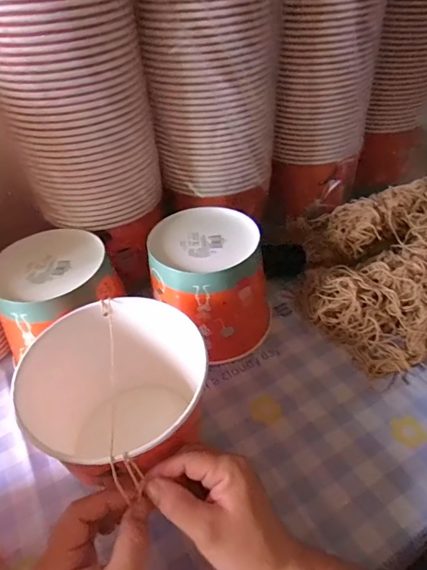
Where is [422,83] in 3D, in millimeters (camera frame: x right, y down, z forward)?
(315, -303, 623)

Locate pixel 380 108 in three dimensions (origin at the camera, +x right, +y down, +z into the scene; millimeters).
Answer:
(273, -288, 677)

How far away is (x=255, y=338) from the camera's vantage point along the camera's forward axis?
1.742ft

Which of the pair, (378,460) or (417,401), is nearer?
(378,460)

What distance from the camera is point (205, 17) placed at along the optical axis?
421 millimetres

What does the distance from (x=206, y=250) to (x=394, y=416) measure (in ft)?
0.904

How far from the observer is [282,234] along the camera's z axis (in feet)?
2.070

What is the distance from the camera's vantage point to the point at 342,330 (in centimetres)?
53.0

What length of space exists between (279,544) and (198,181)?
410 millimetres

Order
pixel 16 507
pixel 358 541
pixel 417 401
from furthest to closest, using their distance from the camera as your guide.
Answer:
pixel 417 401, pixel 16 507, pixel 358 541

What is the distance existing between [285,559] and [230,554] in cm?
3.9

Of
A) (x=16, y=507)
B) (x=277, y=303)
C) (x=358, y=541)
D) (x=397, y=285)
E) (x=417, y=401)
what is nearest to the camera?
(x=358, y=541)

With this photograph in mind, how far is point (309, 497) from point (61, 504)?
0.779ft

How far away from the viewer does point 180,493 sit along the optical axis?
30.0 cm

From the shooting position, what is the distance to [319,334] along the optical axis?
54.5cm

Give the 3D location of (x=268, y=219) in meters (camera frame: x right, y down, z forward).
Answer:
(0.082, -0.099, 0.624)

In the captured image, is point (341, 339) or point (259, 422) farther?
point (341, 339)

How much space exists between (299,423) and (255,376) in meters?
0.077

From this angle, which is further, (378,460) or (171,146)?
(171,146)

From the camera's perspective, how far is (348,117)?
569 mm

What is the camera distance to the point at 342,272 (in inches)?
21.98

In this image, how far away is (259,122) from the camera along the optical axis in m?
0.528

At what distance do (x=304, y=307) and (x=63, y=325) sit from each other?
1.037ft
